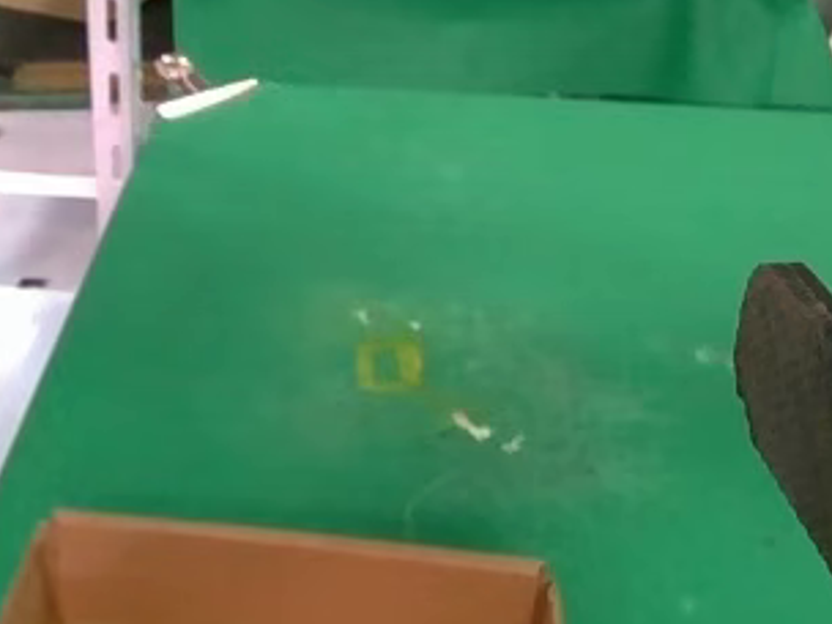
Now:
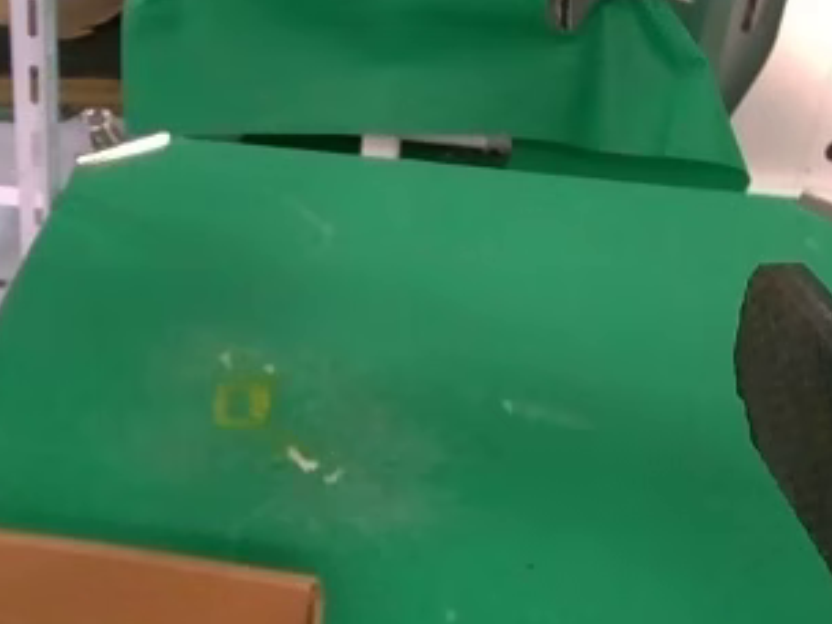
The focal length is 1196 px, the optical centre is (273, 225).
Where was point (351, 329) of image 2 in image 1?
[501, 277]
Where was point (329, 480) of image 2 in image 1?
[510, 448]
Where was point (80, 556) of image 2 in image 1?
[245, 545]
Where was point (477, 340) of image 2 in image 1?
[649, 284]
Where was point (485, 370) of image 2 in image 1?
[666, 317]
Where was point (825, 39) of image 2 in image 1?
out of view
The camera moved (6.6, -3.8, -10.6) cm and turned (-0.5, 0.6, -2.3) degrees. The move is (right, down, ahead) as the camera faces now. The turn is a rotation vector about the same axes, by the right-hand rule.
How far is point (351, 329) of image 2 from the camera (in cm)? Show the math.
Same point in image 1: (501, 277)
Lens distortion: small
With the camera's turn undone = (501, 277) rotated by (0.5, -0.6, 2.3) degrees = (486, 275)
Parallax in x = 486 - 351 = 135 px
Pixels from centre = 486 - 273 = 213 px
Depth = (focal length × move right - pixels from centre × move ahead) / parallax = (1196 × 6.6 - 213 × (-10.6)) / 135 = (7893.6 - (-2257.8)) / 135 = 10151.4 / 135 = 75.2 cm
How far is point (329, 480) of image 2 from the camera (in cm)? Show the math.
Same point in image 1: (510, 448)
Lens distortion: small
With the camera's turn undone = (510, 448) rotated by (0.5, -0.6, 2.3) degrees = (488, 446)
Parallax in x = 488 - 329 = 159 px
Pixels from centre = 488 - 273 = 215 px
Depth = (focal length × move right - pixels from centre × move ahead) / parallax = (1196 × 6.6 - 215 × (-10.6)) / 159 = (7893.6 - (-2279)) / 159 = 10172.6 / 159 = 64.0 cm
